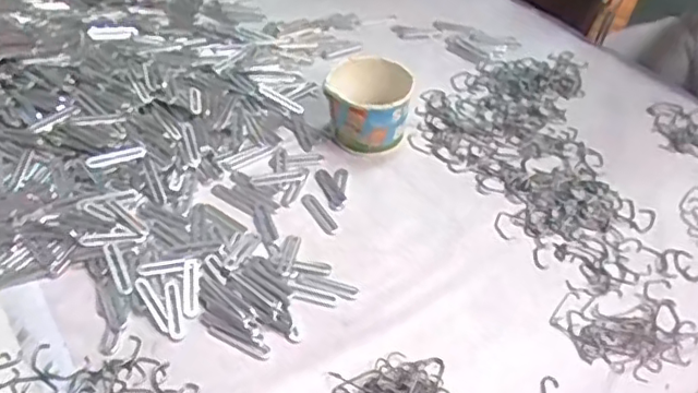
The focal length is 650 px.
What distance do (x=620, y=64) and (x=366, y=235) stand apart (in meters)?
0.44

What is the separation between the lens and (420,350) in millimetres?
539

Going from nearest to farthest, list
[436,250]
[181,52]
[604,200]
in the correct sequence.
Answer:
1. [436,250]
2. [604,200]
3. [181,52]

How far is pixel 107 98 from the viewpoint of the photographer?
709mm

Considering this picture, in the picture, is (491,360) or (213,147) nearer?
(491,360)

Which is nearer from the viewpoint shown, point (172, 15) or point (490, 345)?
point (490, 345)

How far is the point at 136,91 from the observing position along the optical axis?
728 millimetres

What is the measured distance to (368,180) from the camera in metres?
0.69

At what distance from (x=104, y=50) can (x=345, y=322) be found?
0.45 metres

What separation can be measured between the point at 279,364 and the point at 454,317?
0.513ft

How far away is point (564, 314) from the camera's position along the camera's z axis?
0.57 meters

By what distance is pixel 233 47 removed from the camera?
807 millimetres

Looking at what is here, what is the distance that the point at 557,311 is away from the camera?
0.58 m

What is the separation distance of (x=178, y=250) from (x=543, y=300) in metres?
0.34

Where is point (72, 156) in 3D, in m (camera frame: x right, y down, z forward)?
(-0.289, -0.042, 0.679)

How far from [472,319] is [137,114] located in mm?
419

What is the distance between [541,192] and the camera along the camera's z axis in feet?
2.23

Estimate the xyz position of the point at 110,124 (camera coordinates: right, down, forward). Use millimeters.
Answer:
(-252, -75, 685)

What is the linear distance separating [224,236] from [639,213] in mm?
425

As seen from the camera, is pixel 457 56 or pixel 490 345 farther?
pixel 457 56

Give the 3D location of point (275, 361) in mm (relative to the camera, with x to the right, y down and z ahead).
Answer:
(-60, 135, 530)

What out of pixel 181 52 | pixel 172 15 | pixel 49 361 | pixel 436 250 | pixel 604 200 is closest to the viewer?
pixel 49 361

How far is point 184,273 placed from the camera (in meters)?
0.58
